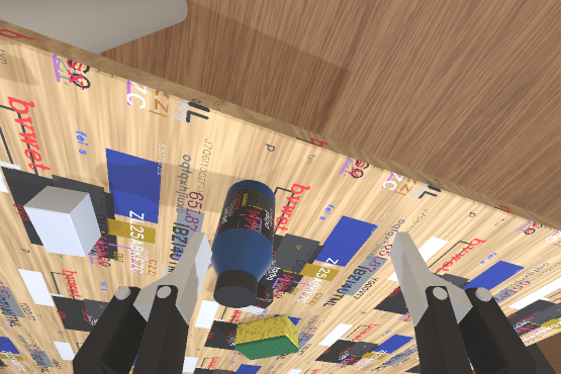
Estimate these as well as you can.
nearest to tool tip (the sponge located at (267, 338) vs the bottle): The bottle
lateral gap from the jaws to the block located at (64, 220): Left by 21.5cm
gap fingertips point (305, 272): 24.1cm
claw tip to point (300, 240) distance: 18.9cm
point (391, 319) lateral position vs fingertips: Right by 16.2cm
